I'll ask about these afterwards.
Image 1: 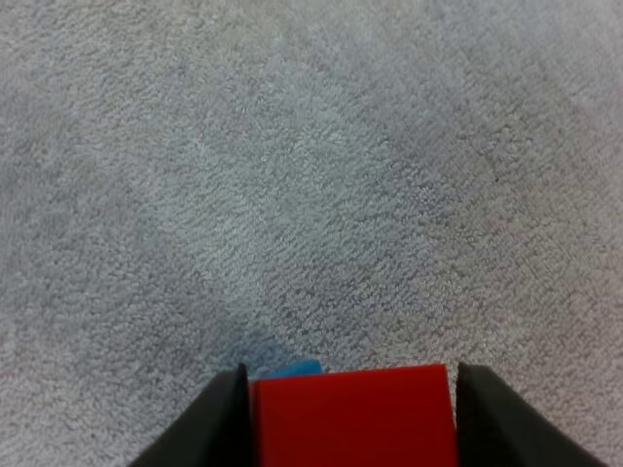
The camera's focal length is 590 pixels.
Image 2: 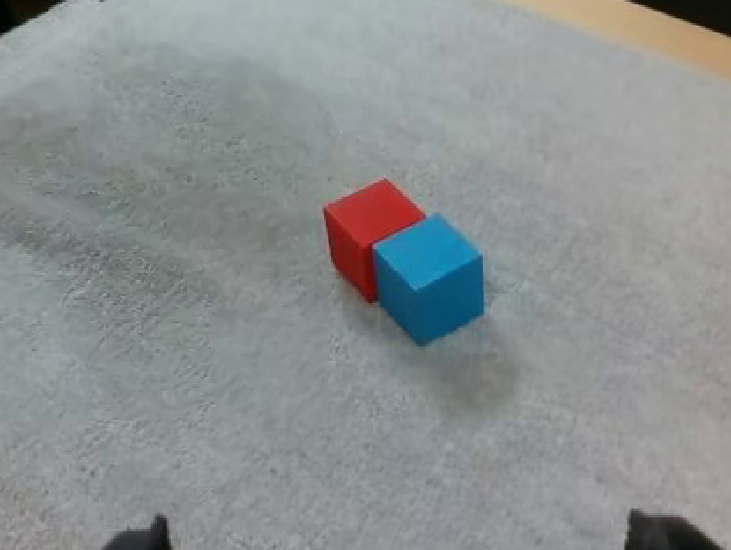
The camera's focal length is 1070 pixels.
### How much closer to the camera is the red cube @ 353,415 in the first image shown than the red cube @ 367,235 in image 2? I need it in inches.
16.7 inches

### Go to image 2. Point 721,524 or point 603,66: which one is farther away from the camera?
Point 603,66

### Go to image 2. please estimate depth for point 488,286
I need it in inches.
21.6 inches

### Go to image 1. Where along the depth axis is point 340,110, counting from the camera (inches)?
8.9 inches

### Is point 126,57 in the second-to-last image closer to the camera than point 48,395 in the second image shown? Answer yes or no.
Yes

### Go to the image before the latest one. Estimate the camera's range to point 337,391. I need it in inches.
4.1 inches

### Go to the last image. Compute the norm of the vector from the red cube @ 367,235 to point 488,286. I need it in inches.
2.8 inches

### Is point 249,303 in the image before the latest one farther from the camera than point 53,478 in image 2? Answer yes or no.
No

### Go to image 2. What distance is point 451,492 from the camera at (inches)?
18.3 inches

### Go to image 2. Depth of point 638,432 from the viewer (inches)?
18.8 inches

